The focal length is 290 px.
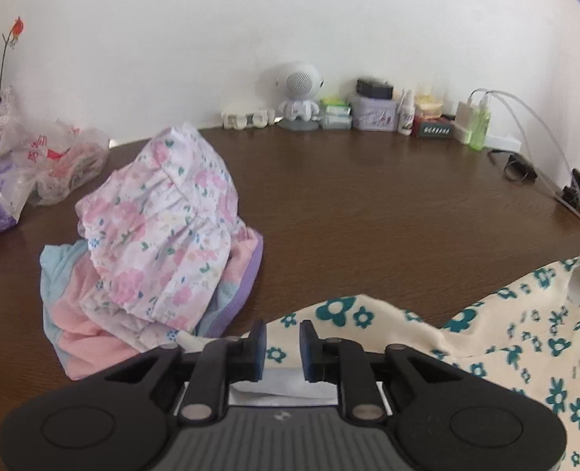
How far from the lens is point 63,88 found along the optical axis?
16.48 inches

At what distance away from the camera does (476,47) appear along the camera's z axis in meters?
0.489

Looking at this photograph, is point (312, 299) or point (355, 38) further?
point (355, 38)

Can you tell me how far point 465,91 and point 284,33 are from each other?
46.2 cm

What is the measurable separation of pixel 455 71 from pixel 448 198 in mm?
439

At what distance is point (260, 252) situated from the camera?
243 millimetres

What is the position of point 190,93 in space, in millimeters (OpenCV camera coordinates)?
(-196, -290, 511)

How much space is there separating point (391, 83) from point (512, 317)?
1.813 ft

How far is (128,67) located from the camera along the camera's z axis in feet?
1.451

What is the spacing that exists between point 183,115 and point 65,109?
284 millimetres

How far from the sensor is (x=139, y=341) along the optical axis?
0.158 m

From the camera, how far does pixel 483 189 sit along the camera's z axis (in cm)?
37.7

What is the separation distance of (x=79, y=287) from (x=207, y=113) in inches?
18.28

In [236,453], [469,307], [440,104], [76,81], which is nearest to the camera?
[236,453]

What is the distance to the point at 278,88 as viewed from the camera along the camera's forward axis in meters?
0.501

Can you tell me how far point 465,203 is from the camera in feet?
1.122

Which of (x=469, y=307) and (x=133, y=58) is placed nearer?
(x=469, y=307)

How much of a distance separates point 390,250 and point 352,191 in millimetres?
110

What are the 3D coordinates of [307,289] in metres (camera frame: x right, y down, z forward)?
(0.014, 0.043, 0.231)

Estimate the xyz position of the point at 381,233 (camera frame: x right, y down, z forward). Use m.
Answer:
(0.093, -0.003, 0.287)

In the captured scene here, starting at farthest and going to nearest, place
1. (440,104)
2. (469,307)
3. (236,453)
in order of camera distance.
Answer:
(440,104) → (469,307) → (236,453)

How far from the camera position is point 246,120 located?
53.5cm
